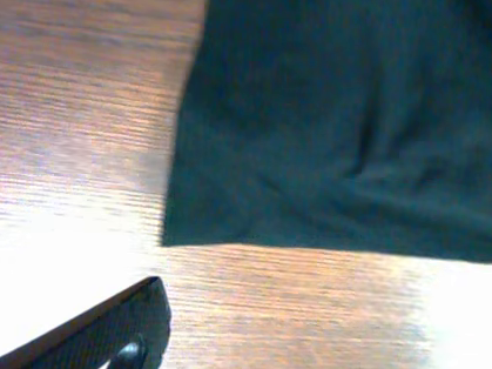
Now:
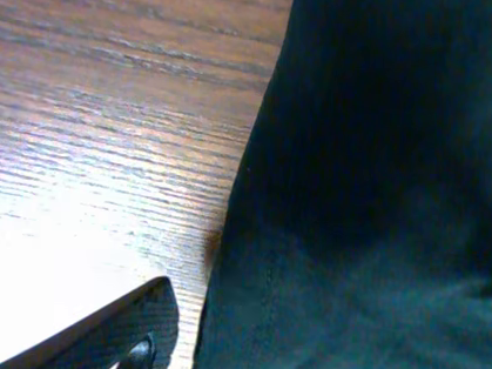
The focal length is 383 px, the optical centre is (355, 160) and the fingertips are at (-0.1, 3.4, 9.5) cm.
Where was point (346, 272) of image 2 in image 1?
[257, 157]
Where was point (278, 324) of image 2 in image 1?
[215, 198]
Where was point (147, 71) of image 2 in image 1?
[119, 46]
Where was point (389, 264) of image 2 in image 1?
[284, 152]
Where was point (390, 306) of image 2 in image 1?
[288, 183]
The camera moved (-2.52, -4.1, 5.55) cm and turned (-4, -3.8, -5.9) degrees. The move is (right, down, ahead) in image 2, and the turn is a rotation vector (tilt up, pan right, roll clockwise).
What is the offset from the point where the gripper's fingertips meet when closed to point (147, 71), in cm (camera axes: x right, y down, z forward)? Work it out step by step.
Same point in image 1: (119, 46)
Lens distortion: small
With the camera's turn undone = (119, 46) rotated by (4, 3.8, 5.9) degrees = (161, -1)
Shift in y = -1 − 71 = -72 px
Pixels from centre = -1 − 160 = -161 px
Depth = (focal length × move down − pixels from centre × move ahead) / shift = (383 × (-4.1) − (-161) × 5.55) / (-72) = (-1570.3 − (-893.55)) / (-72) = -676.75 / (-72) = 9.4 cm
Right of the camera = (x − centre x) × depth / focal length = (147 − 355) × 9.4 / 383 = -5.1 cm
Down from the camera = (y − centre y) × depth / focal length = (71 − 160) × 9.4 / 383 = -2.2 cm
From the fingertips = (right, down, depth) − fingertips = (-5.1, -2.2, 9.4) − (-0.1, 3.4, 9.5) = (-5.0, -5.6, -0.1) cm
Is that point where the fingertips would close? no
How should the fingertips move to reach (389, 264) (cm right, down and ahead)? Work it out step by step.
Same point in image 1: (284, 152)
Lens distortion: small
With the camera's turn undone = (284, 152) rotated by (4, 3.8, 5.9) degrees = (312, 119)
Shift in y = 119 − 264 = -145 px
Pixels from centre = 119 − 160 = -41 px
Depth = (focal length × move down − pixels from centre × move ahead) / shift = (383 × (-4.1) − (-41) × 5.55) / (-145) = (-1570.3 − (-227.55)) / (-145) = -1342.75 / (-145) = 9.3 cm
Right of the camera = (x − centre x) × depth / focal length = (389 − 355) × 9.3 / 383 = 0.8 cm
Down from the camera = (y − centre y) × depth / focal length = (264 − 160) × 9.3 / 383 = 2.5 cm
From the fingertips = (right, down, depth) − fingertips = (0.8, 2.5, 9.3) − (-0.1, 3.4, 9.5) = (0.9, -0.9, -0.2) cm
Is that point where the fingertips would close? yes
